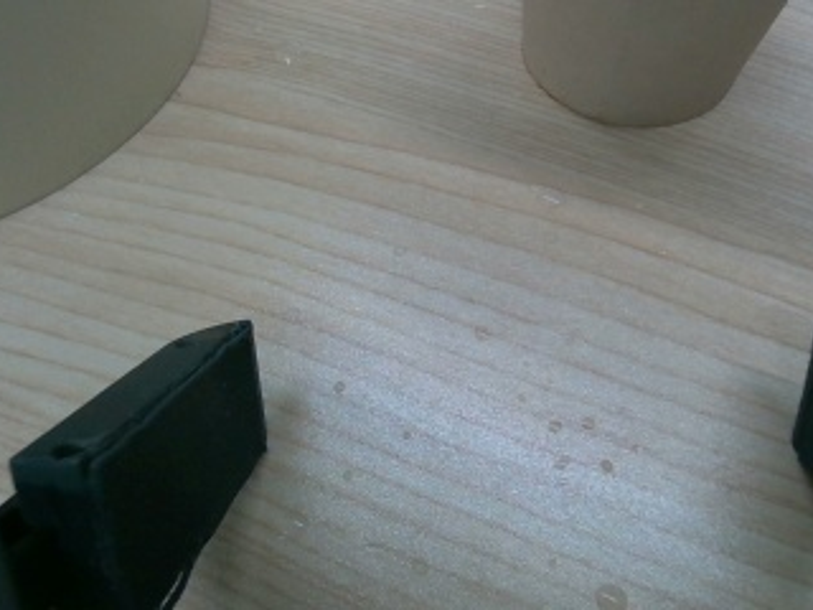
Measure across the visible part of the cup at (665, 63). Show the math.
Physical size ≈ 4.9 cm
Edge pixels: (524, 63), (745, 63)
Size in the image = 745 - 524 = 221 px
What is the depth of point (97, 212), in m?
0.119
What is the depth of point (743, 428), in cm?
9.9
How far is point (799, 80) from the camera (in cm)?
13.7
